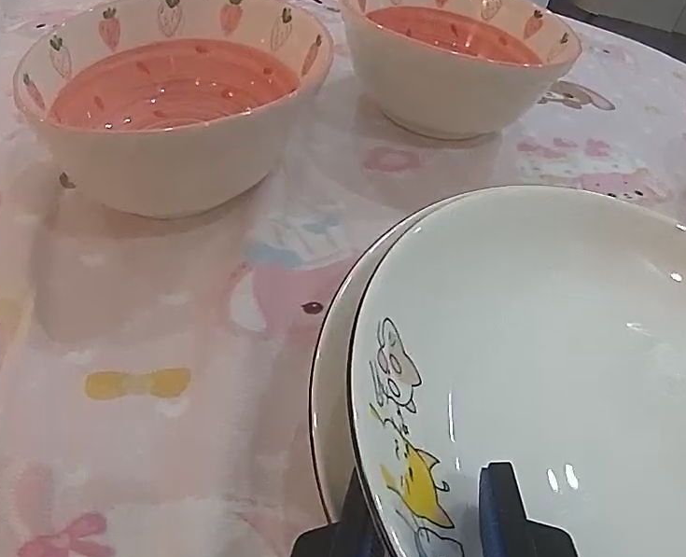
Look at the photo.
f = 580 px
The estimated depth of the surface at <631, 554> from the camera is 13.9 cm.
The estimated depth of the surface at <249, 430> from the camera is 16.6 cm.
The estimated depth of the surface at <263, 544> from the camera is 14.3 cm.
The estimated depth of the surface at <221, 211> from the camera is 22.6 cm.
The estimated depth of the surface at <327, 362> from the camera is 14.4 cm.
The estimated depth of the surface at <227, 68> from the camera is 25.1 cm.
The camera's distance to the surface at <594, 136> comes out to 31.1 cm.
